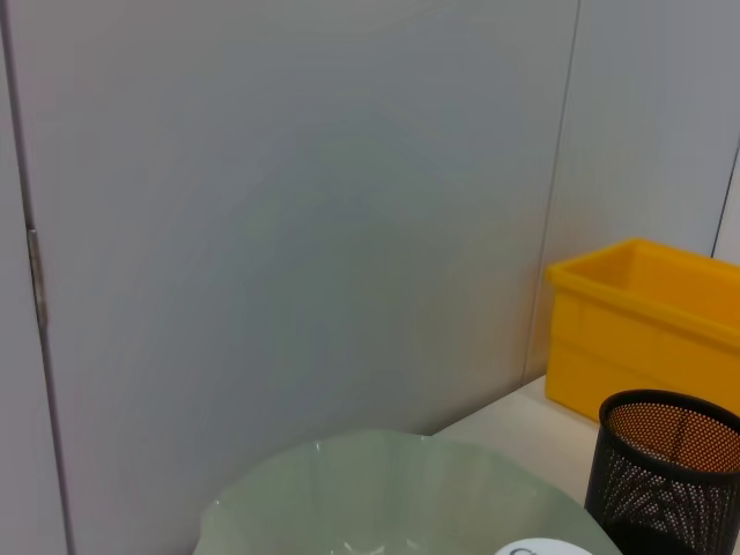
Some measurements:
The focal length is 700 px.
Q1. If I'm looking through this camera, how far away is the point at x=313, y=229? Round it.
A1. about 0.42 m

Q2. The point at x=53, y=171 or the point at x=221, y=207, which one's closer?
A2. the point at x=53, y=171

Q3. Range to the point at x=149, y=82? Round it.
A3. about 0.32 m

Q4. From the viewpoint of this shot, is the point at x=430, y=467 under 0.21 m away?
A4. nope

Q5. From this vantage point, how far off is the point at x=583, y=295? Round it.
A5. about 0.55 m

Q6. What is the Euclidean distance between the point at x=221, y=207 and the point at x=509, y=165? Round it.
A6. about 0.25 m

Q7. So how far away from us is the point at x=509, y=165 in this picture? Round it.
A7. about 0.53 m

